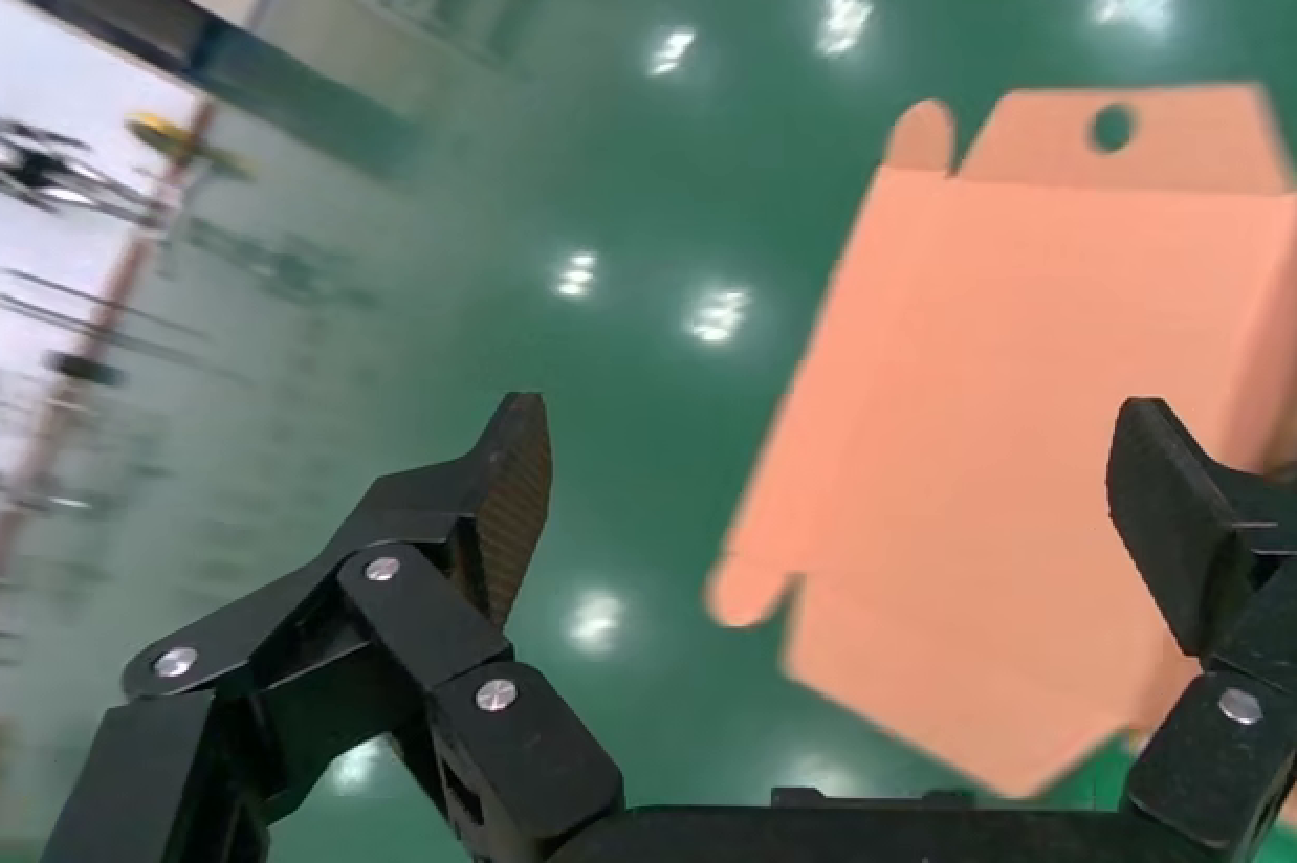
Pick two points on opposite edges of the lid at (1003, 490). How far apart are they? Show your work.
Real size ≈ 34.9 cm
Edge pixels: (903, 740), (1166, 89)
Size in the image = √((1166 − 903)² + (740 − 89)²) = 702 px
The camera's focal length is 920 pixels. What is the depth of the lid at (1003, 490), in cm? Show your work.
Depth = focal length × real size / size in the image = 920 × 34.9 / 702 = 45.7 cm
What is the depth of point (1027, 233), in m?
0.47
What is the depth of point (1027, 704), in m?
0.40
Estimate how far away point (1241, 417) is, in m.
0.37
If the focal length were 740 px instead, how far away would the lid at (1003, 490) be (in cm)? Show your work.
Depth = focal length × real size / size in the image = 740 × 34.9 / 702 = 36.8 cm
